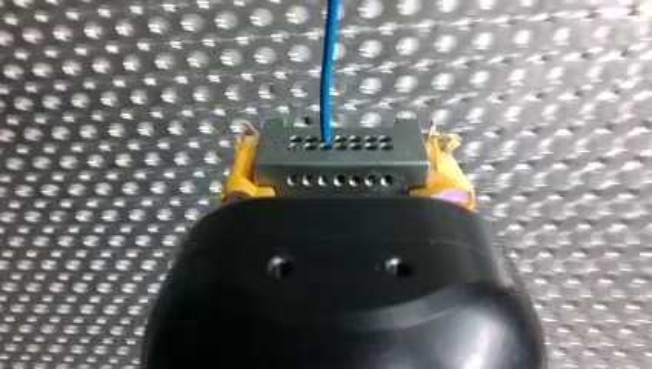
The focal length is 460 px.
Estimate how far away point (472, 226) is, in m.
0.084
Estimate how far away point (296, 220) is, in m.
0.084
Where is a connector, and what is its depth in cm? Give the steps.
Position in the image: (343, 151)
Edge pixels: (256, 157), (428, 159)
Size in pixels = √((428 - 256)² + (159 - 157)²) = 172 px
True size ≈ 4.7 cm
Distance from the camera = focal length · true size / size in pixels = 460 · 4.7 / 172 = 12.6 cm
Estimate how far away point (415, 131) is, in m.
0.136
